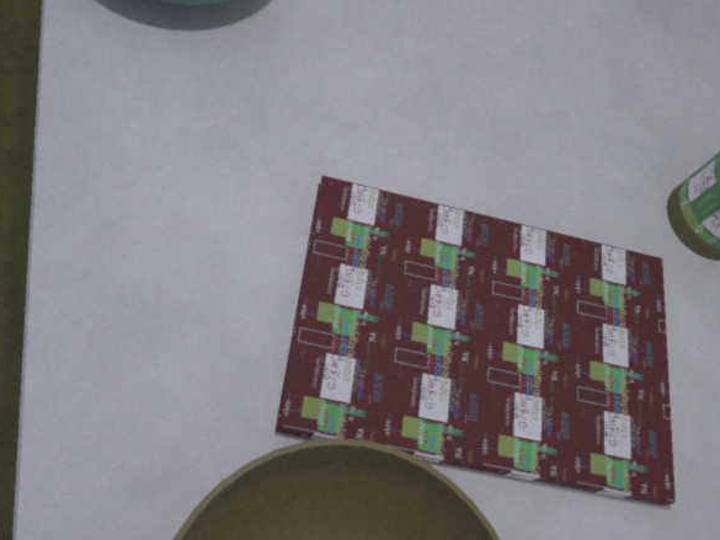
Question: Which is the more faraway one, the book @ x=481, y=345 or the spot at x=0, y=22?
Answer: spot at x=0, y=22

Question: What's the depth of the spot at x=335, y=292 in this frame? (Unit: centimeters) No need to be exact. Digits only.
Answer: 45

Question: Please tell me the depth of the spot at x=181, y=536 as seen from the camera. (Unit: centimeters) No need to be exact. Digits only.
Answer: 32

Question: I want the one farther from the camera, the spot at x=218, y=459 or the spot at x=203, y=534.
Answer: spot at x=218, y=459

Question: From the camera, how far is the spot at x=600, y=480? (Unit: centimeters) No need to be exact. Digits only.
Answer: 44

